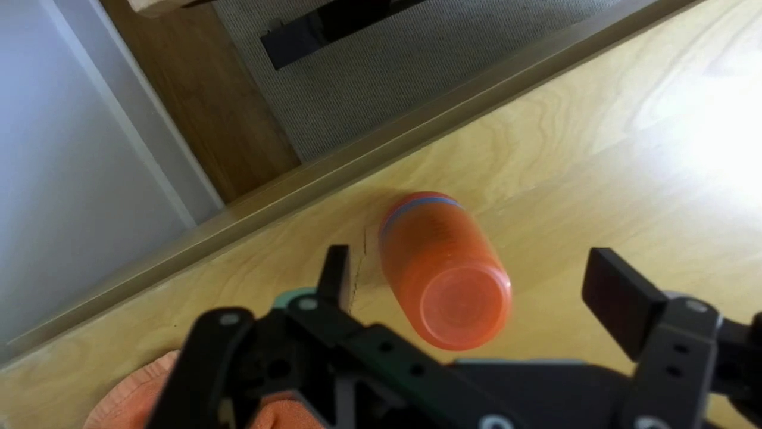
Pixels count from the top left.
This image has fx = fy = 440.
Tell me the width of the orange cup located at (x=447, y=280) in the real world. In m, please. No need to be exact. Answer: Around 0.06 m, I'd say.
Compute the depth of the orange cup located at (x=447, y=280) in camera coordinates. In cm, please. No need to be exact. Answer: Estimated at 23 cm.
